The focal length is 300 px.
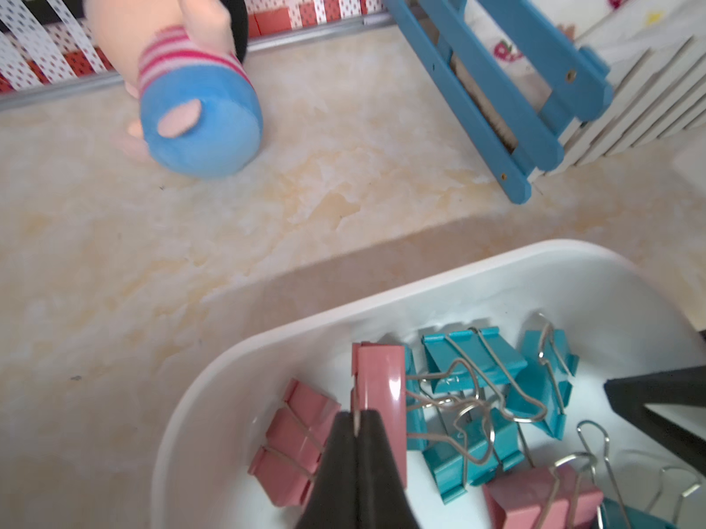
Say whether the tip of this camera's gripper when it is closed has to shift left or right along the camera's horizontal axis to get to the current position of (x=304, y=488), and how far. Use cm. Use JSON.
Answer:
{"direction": "left", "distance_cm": 2.5}

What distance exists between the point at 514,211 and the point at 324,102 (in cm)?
19.6

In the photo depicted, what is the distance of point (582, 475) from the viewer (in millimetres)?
164

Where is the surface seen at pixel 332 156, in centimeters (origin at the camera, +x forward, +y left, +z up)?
(25.8, 1.8, 8.8)

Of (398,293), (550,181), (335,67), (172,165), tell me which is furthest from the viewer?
(335,67)

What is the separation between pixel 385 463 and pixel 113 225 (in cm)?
26.1

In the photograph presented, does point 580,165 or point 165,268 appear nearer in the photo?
point 165,268

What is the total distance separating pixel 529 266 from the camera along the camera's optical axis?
0.164 meters

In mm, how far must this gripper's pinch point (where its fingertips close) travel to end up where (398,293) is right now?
65

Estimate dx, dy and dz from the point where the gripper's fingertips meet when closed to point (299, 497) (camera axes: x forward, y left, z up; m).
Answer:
(0.058, 0.028, -0.062)

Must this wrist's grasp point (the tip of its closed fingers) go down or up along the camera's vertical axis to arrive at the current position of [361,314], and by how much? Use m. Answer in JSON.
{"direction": "up", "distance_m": 0.027}

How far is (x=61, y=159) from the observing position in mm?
253

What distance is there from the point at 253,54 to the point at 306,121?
111 mm

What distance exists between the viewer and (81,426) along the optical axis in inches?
6.98

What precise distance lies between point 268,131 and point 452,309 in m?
0.212

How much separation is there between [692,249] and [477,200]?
0.166 metres

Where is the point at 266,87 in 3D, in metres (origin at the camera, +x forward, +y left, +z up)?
(0.290, 0.085, 0.162)

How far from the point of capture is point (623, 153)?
0.265 metres

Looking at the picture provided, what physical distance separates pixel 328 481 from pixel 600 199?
293 millimetres

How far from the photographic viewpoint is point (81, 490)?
0.165m

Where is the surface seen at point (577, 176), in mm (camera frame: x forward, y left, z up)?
(254, -193, 71)

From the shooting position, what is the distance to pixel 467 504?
0.164 meters

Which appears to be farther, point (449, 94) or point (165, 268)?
point (449, 94)

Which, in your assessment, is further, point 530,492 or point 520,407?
point 520,407

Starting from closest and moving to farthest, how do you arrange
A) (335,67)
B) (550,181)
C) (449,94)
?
1. (550,181)
2. (449,94)
3. (335,67)

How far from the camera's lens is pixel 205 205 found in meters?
0.237

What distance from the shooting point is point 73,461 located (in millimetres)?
171
